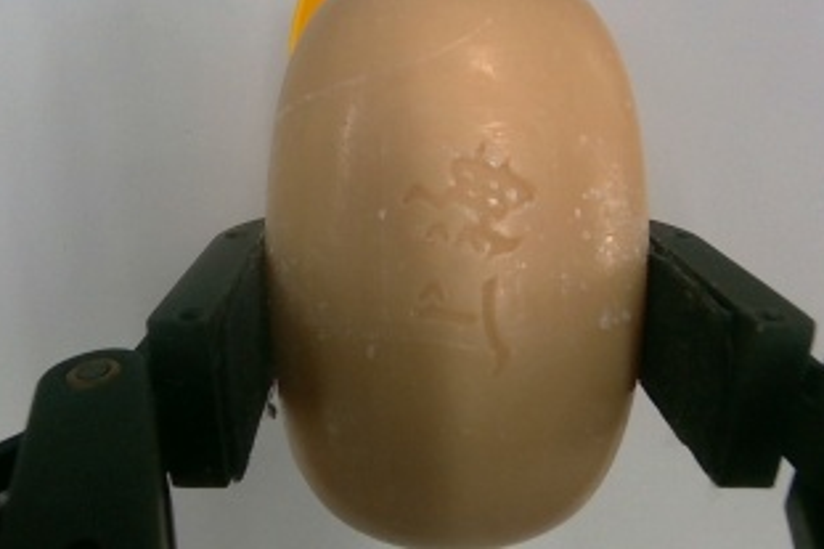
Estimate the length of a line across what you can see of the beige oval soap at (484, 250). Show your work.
True size ~ 5.5 cm
Opposite edges: (268, 250), (645, 250)
Apparent size = 645 - 268 = 377 px
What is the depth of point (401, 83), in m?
0.07
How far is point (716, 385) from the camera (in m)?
0.07
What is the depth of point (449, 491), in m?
0.08
